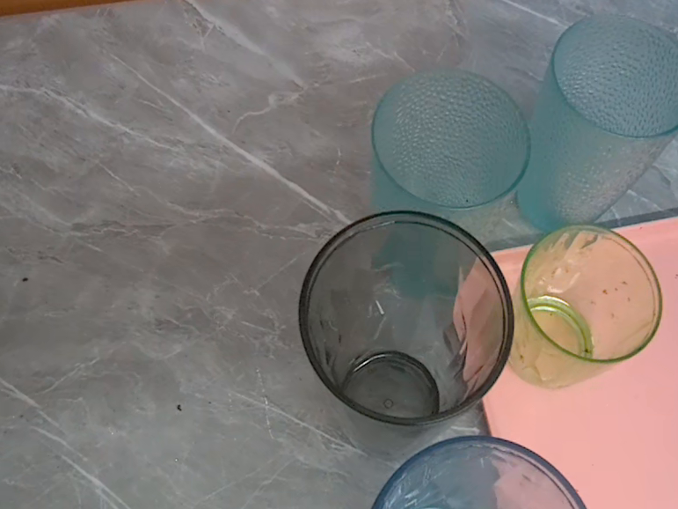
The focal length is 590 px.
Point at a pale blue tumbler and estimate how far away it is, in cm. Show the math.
Location: (617, 98)
Endpoints: (535, 108), (662, 148)
Size in pixels = sqrt((662 - 535)^2 + (148 - 108)^2) = 133 px
True size: about 6.9 cm
Depth = focal length * true size / size in pixels = 590 * 6.9 / 133 = 30.6 cm
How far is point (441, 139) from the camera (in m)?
0.29
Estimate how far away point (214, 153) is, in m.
0.41
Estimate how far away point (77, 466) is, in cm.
32.8
